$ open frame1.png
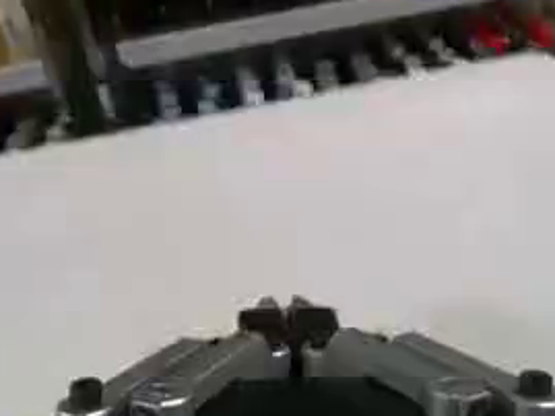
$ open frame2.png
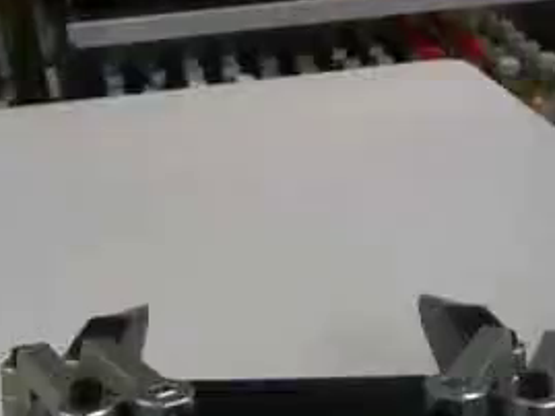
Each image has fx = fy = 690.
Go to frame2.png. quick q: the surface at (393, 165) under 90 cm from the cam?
yes
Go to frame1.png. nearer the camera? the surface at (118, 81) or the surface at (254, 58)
the surface at (118, 81)
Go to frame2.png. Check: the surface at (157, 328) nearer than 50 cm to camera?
yes
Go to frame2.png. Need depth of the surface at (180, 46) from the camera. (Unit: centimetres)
131.7 cm
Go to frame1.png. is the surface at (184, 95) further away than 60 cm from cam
yes
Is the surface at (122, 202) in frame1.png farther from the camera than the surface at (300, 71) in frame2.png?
no
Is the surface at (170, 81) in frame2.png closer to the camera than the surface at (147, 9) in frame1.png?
no
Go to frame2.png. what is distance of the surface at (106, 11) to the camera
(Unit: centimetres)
109.1 cm
